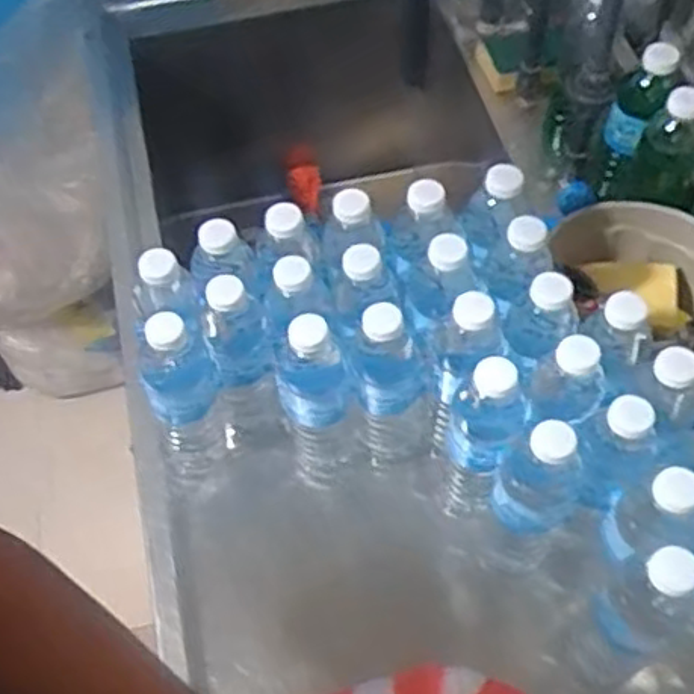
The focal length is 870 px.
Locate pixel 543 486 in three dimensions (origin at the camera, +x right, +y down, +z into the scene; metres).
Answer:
(0.153, 0.109, 0.678)

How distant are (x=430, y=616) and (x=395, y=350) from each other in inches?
9.17

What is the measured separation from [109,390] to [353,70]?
876 millimetres

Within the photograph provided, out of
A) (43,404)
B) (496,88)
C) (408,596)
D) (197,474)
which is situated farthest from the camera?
(43,404)

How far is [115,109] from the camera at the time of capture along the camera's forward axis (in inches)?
53.45

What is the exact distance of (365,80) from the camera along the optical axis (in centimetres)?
129.2

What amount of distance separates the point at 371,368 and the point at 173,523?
9.80 inches

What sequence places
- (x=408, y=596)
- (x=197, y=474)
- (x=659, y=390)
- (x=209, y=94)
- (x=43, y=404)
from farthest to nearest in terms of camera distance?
1. (x=43, y=404)
2. (x=209, y=94)
3. (x=197, y=474)
4. (x=408, y=596)
5. (x=659, y=390)

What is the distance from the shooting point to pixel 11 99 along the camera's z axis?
4.702 feet

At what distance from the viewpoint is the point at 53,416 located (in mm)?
1822

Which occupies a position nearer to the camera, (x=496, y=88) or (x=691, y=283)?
(x=691, y=283)

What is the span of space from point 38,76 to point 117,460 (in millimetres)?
793

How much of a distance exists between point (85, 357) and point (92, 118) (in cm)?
50.3

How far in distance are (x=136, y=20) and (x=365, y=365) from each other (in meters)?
0.748

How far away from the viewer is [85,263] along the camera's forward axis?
4.582 feet

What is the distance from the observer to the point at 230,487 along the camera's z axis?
2.733 ft

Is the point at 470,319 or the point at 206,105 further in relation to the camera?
the point at 206,105

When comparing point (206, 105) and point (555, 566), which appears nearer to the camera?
point (555, 566)

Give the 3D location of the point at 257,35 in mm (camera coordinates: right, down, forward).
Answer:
(-126, -435, 1242)

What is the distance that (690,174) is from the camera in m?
0.850

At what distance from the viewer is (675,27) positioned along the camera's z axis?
1107 millimetres

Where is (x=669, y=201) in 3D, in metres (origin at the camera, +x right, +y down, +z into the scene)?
(0.313, -0.140, 0.867)

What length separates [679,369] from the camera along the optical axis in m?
0.648
